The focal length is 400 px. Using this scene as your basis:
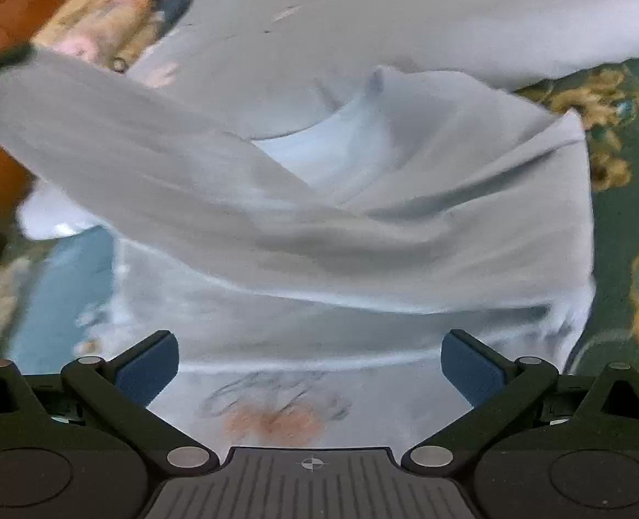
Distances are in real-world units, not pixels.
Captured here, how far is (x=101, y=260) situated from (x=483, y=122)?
0.406m

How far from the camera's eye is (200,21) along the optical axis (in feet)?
1.989

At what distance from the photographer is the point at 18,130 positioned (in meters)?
0.168

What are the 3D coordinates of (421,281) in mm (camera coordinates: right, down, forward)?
(48, 11, 191)

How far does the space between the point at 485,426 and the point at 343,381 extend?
0.136 m

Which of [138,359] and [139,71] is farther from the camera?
[139,71]

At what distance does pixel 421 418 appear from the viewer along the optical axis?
0.167m

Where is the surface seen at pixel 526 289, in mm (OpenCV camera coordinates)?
(87, 13, 158)

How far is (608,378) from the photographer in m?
0.072

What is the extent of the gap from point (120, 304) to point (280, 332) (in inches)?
6.45

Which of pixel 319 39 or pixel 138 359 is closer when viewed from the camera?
pixel 138 359

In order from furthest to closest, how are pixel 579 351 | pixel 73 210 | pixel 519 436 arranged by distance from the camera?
pixel 73 210
pixel 579 351
pixel 519 436

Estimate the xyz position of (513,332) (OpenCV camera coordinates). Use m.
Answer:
(0.083, 0.032, 0.160)

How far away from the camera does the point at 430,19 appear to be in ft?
0.887

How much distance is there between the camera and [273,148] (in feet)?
1.009

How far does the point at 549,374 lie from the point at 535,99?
22.4 cm

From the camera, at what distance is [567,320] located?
0.148m

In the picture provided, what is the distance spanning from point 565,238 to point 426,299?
71 millimetres

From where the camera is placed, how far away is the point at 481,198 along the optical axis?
199 mm

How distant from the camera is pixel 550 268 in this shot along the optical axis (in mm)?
156

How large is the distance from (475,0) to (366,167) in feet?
0.548

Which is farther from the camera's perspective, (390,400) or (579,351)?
(390,400)

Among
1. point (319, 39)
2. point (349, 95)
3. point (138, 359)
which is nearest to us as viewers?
point (138, 359)
